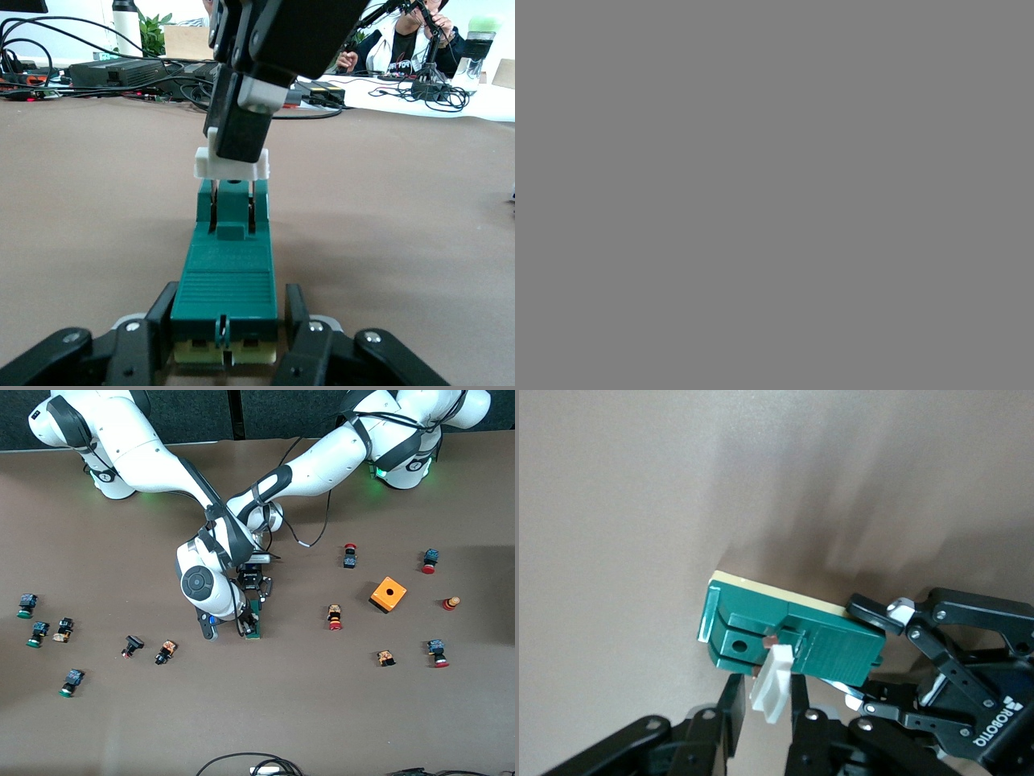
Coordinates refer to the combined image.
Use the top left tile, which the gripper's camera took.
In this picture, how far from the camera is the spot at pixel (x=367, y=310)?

About 16.5 cm.

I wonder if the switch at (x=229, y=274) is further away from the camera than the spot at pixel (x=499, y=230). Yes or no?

No.

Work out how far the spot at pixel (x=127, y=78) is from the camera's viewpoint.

About 63.2 cm.

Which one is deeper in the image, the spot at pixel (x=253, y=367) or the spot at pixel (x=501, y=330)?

The spot at pixel (x=501, y=330).

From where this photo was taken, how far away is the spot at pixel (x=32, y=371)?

About 9.0 cm.

